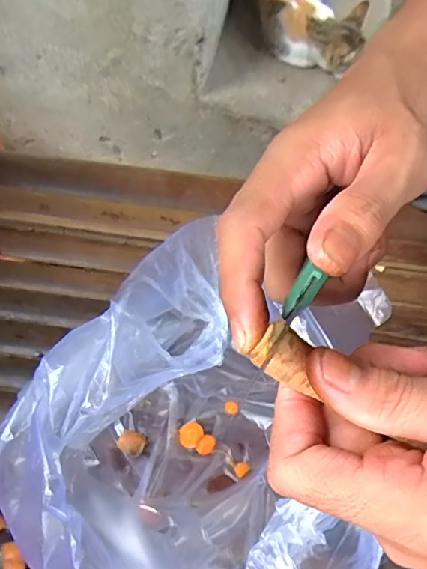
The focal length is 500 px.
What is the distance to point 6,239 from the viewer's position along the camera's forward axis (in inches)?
17.92

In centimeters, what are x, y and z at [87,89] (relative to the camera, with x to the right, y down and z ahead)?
(-23.1, -35.2, 97.4)

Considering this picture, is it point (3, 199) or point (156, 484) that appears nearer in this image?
point (156, 484)

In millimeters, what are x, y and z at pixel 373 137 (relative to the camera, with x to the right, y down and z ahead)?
(59, -53, 192)

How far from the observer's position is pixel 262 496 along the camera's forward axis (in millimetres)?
319

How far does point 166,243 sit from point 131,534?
18.6 cm

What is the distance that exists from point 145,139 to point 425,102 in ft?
2.953

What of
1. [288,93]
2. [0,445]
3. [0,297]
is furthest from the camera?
[288,93]

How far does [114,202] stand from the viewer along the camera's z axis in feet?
1.542

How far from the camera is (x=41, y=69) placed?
96.0 cm

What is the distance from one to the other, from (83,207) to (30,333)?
12.8 cm

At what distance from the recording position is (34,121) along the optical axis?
3.495ft

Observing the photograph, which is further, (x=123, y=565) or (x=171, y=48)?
(x=171, y=48)

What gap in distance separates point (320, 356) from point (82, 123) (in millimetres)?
998

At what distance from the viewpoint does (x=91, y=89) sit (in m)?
0.972

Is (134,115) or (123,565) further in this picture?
(134,115)

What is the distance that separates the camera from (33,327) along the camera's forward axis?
407 mm

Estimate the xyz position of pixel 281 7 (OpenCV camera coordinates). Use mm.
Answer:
(123, -495, 973)

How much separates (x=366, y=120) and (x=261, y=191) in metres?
0.050

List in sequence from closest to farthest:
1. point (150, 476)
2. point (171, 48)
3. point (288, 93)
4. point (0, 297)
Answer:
point (150, 476), point (0, 297), point (171, 48), point (288, 93)

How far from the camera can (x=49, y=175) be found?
493 mm

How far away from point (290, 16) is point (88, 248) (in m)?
0.715

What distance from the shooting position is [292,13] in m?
0.957
